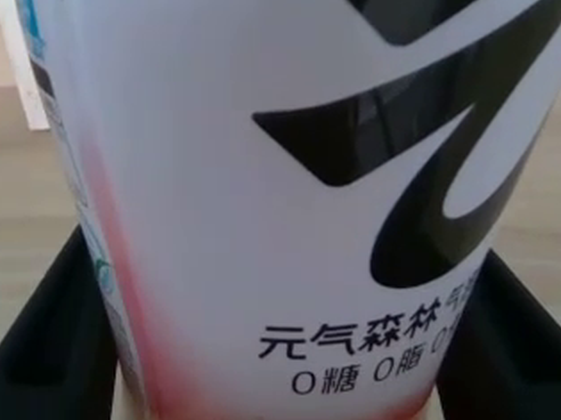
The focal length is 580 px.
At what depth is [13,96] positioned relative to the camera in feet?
1.527

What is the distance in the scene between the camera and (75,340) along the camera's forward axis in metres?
0.086

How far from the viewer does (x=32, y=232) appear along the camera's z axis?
0.970ft

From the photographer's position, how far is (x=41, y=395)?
7.5 cm

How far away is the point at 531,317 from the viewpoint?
93 millimetres

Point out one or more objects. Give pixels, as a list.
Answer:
- bottle [319,178]

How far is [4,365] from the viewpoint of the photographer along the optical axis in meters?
0.079

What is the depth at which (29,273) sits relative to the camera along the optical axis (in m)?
0.267
